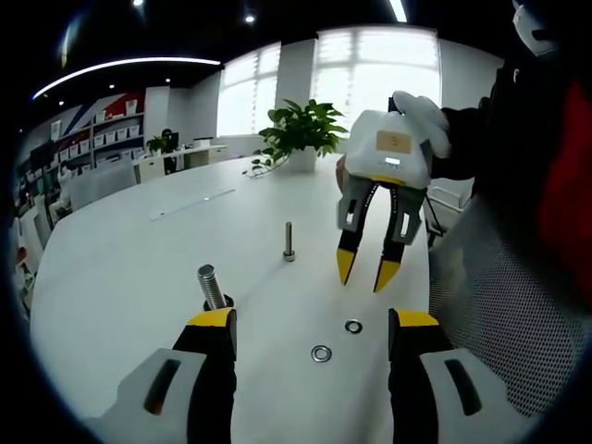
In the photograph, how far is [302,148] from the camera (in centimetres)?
85.3

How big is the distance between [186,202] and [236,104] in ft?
13.100

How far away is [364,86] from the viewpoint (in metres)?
2.082

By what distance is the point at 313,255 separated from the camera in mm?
314

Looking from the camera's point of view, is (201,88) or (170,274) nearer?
(170,274)

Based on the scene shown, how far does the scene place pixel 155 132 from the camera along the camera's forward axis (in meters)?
3.673

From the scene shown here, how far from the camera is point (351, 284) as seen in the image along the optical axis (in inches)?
10.09

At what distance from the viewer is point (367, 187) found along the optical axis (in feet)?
0.629

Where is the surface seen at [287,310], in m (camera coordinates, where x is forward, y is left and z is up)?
(0.211, 0.022, -0.099)

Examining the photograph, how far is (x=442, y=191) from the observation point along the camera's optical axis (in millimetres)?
1423

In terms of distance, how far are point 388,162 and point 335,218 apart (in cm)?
33.5

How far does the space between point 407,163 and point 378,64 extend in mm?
2887

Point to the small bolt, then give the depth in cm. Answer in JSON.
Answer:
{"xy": [289, 243], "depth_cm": 29.0}

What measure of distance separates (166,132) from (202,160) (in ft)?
3.724

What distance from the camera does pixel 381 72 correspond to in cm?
186.9

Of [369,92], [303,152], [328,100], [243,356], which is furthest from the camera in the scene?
[328,100]

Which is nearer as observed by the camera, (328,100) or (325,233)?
(325,233)

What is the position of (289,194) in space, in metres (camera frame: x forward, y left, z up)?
(0.592, 0.050, 0.093)
